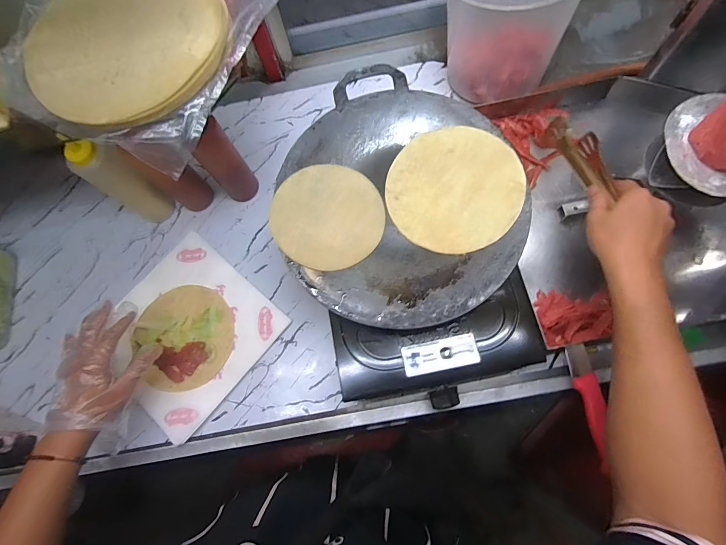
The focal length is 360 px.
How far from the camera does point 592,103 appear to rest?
63.1cm

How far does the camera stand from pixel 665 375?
342mm

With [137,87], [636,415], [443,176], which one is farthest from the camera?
[443,176]

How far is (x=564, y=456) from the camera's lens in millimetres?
878

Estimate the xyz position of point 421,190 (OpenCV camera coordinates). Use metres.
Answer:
(0.081, -0.115, 0.506)

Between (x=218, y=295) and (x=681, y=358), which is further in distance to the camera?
(x=218, y=295)

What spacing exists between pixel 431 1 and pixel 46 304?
0.935 m

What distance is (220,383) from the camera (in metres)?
0.566

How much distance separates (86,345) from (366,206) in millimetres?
418

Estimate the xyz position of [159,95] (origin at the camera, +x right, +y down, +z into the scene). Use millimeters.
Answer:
(-218, -189, 388)

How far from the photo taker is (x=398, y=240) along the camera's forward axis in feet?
1.606

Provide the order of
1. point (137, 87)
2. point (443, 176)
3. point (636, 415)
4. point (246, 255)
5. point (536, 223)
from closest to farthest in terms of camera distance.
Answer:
point (636, 415) < point (137, 87) < point (443, 176) < point (536, 223) < point (246, 255)

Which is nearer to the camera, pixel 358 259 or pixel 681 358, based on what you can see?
pixel 681 358

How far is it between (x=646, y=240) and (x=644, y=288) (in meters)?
0.056

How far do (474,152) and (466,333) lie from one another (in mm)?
248

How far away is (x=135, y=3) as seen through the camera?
40.9 centimetres

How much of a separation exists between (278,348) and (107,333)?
0.232m

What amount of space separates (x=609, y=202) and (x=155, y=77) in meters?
0.545

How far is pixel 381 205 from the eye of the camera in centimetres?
50.5

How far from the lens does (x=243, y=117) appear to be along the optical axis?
0.730 metres

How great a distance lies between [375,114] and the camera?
53.1cm

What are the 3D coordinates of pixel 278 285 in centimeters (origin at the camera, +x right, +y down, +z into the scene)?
(-14.4, 2.1, 61.7)

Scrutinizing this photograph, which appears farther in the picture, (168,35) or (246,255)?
(246,255)
